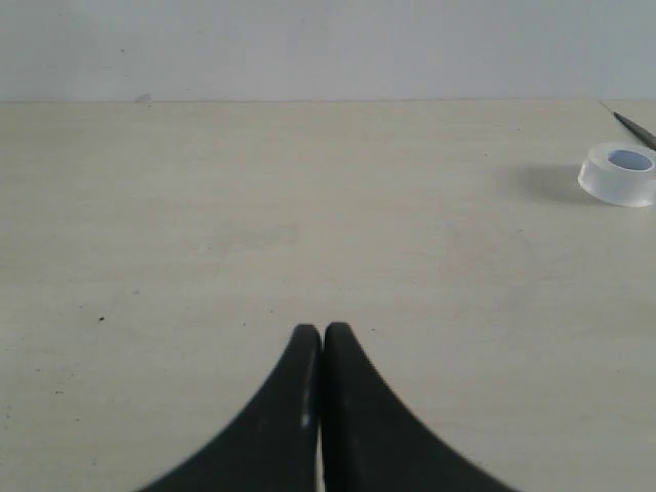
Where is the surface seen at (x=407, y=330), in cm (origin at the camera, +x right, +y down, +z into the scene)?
(5.7, 7.5, 35.5)

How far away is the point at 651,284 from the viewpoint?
0.399 metres

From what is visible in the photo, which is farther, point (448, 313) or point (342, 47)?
point (342, 47)

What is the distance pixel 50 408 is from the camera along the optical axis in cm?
30.1

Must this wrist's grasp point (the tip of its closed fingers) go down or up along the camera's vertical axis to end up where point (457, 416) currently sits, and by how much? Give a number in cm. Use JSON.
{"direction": "down", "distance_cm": 8.1}

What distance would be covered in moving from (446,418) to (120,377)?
0.201m

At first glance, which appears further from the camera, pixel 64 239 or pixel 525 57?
pixel 525 57

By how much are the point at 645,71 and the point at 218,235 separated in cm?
62.0

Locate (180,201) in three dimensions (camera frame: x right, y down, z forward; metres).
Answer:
(-0.142, -0.022, 0.493)

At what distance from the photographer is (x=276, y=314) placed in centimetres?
36.6

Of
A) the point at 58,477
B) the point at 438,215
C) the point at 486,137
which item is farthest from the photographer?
the point at 486,137

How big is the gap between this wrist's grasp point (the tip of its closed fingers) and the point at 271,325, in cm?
24.4

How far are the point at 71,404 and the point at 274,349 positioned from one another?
124mm

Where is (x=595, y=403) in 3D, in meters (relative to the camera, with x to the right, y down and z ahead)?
(0.162, 0.108, 0.309)

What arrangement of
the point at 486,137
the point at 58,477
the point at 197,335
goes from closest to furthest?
the point at 58,477, the point at 197,335, the point at 486,137

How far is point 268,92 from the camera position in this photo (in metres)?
0.699

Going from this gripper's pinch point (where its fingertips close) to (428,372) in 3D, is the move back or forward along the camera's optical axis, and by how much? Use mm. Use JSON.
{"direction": "forward", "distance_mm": 205}

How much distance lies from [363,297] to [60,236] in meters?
0.270

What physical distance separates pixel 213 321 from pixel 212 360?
0.035 metres

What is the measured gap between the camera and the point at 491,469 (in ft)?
0.894

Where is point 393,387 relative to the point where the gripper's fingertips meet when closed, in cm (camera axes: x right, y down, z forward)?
(4.2, 7.0, 19.5)

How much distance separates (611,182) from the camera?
49.1 cm

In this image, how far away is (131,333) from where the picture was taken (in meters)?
0.350

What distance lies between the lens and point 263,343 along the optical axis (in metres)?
0.344

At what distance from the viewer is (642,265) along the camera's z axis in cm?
41.8

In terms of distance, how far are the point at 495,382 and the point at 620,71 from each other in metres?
0.562

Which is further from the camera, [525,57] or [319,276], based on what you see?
[525,57]
